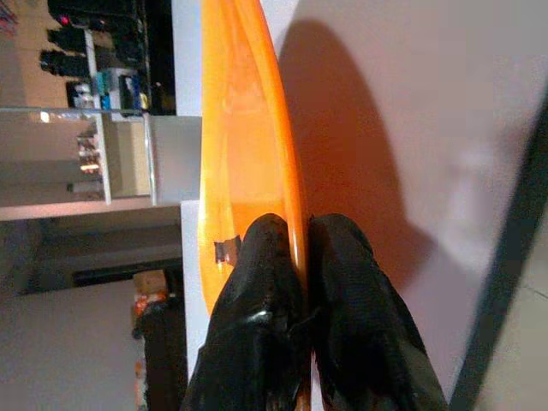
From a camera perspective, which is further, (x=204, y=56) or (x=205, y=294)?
(x=205, y=294)

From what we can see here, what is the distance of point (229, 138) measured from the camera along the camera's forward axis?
20.6 cm

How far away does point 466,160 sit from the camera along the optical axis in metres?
0.088

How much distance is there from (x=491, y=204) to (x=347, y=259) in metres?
0.043

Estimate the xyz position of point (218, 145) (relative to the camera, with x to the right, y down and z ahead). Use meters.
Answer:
(-0.034, -0.037, 0.224)

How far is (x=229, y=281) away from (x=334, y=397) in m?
0.030

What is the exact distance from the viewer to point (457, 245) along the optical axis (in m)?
0.092

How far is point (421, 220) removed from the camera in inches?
3.91

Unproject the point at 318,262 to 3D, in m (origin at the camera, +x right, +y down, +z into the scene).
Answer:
(0.010, 0.013, 0.075)

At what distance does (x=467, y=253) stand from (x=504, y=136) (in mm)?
30

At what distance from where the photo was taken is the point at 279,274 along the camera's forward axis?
0.069 m

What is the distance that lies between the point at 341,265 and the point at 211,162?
7.20 inches

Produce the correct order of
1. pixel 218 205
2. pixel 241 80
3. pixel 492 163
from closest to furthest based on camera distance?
pixel 492 163
pixel 241 80
pixel 218 205

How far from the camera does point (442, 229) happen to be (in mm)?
95

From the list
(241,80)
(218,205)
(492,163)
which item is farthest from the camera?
(218,205)

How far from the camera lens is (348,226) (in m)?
0.080

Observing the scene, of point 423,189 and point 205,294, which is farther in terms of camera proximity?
point 205,294

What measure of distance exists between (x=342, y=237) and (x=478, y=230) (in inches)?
1.52

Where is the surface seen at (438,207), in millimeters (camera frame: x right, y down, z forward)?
(46, 1, 95)

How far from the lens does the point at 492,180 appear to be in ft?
0.276

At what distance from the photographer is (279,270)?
0.070 m

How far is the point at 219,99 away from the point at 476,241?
0.500 ft
